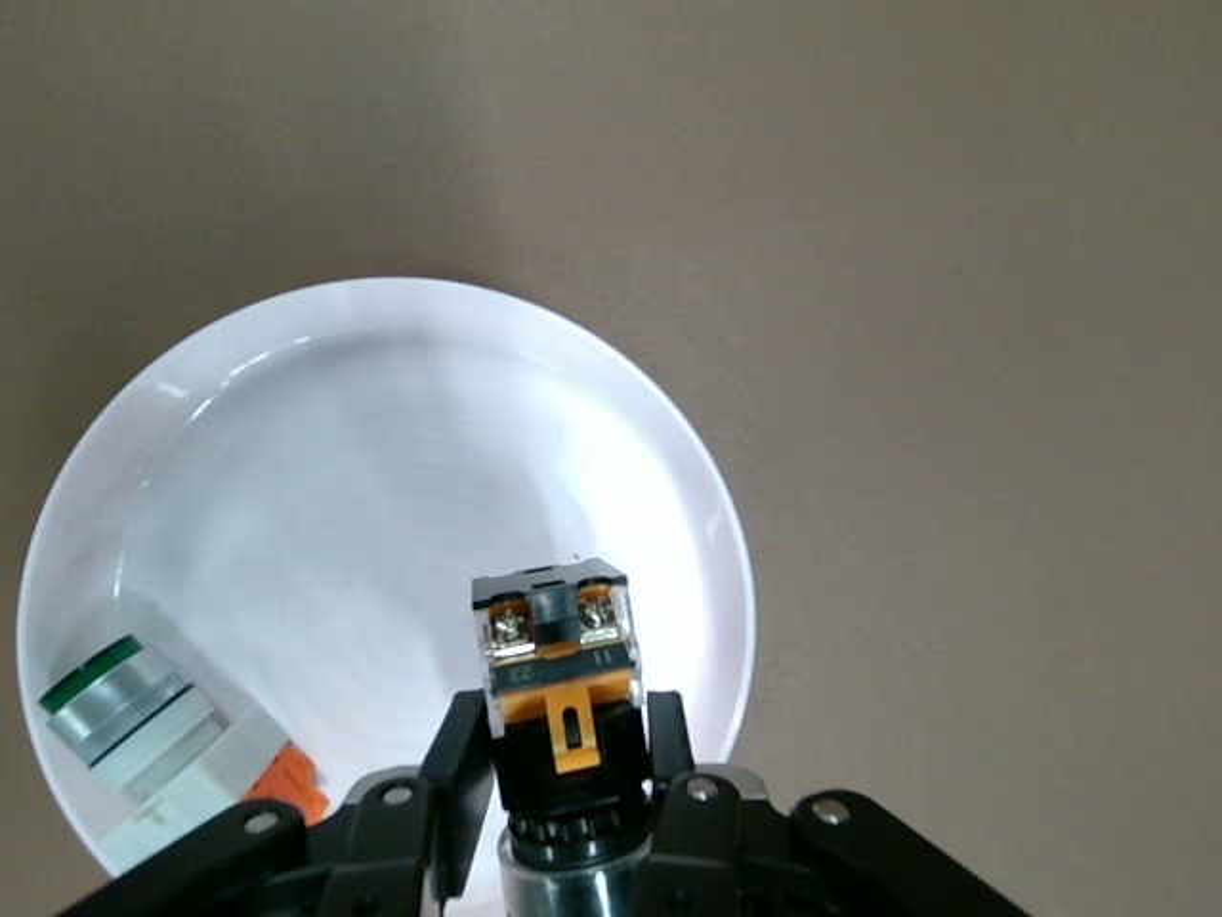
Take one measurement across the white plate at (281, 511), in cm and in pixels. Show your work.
Actual size ≈ 17.8 cm
Edges: (20, 610), (725, 485)
Size in pixels = √((725 - 20)² + (610 - 485)²) = 716 px
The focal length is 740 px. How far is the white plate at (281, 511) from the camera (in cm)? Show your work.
Distance from the camera = focal length × actual size / size in pixels = 740 × 17.8 / 716 = 18.4 cm
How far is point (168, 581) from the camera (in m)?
0.19
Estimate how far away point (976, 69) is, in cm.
22.0
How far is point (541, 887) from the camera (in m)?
0.13
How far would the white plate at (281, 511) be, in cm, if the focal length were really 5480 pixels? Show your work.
Distance from the camera = focal length × actual size / size in pixels = 5480 × 17.8 / 716 = 136.2 cm
